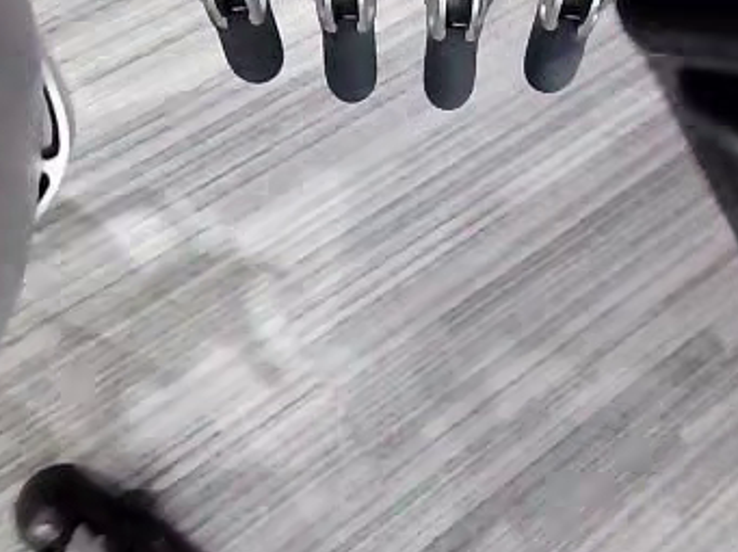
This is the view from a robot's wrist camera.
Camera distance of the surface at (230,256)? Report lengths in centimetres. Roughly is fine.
60 centimetres
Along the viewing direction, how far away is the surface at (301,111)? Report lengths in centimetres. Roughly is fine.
61 centimetres
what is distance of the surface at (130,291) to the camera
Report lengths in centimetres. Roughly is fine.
58 centimetres
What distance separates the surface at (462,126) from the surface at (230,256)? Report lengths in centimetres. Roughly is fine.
25 centimetres
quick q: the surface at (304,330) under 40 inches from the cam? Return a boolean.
true
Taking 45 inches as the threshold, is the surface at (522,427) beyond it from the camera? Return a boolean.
false
